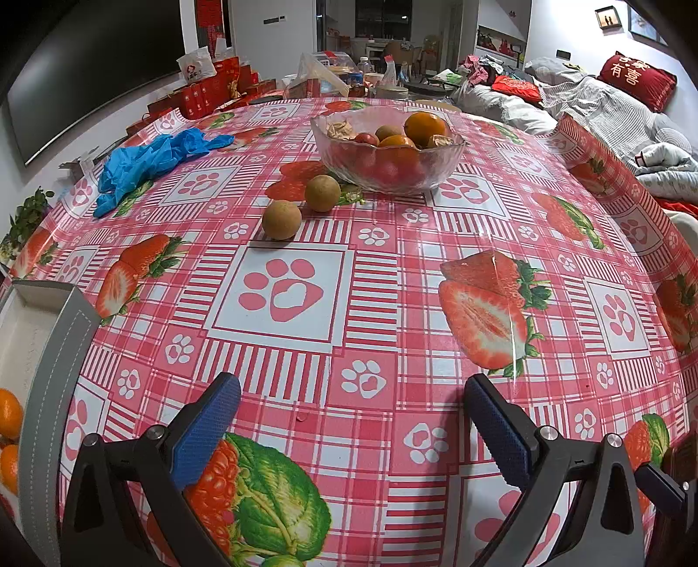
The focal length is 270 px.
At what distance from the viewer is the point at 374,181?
0.185 m

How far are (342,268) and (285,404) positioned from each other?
0.081 metres

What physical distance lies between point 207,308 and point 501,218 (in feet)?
0.731

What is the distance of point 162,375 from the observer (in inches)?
4.41

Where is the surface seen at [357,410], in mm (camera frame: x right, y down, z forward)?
(3, 47, 107)

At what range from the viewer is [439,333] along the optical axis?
12.9 cm

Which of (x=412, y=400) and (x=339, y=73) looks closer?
(x=412, y=400)

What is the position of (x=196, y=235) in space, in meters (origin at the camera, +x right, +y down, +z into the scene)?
(-0.117, -0.047, 0.174)

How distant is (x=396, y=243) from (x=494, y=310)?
7.3cm

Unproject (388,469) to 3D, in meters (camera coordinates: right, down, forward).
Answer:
(0.015, 0.069, 0.092)

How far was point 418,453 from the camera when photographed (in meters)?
0.095

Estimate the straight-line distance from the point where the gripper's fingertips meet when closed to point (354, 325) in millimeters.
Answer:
22

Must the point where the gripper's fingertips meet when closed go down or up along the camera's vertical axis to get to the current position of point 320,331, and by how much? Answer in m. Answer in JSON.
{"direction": "up", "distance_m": 0.019}

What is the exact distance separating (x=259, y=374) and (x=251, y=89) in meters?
2.737

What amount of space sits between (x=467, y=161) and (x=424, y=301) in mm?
207

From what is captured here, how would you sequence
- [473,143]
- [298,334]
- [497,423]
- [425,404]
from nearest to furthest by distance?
[497,423]
[425,404]
[298,334]
[473,143]

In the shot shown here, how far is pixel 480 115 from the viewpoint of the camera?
1496mm

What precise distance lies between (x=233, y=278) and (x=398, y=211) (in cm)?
12.2

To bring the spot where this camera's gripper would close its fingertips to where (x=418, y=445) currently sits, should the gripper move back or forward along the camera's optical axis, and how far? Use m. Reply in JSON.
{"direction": "back", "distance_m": 0.033}

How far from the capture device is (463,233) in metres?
0.174

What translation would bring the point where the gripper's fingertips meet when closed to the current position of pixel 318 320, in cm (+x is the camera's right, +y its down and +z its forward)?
(-1.6, -2.4, 0.3)

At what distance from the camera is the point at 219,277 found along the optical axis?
0.150 meters

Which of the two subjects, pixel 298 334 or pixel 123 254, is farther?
pixel 123 254

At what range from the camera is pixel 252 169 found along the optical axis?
0.231m

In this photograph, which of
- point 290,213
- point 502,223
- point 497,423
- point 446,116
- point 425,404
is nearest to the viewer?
point 497,423

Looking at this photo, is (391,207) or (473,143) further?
(473,143)

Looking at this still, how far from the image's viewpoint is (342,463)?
0.307ft
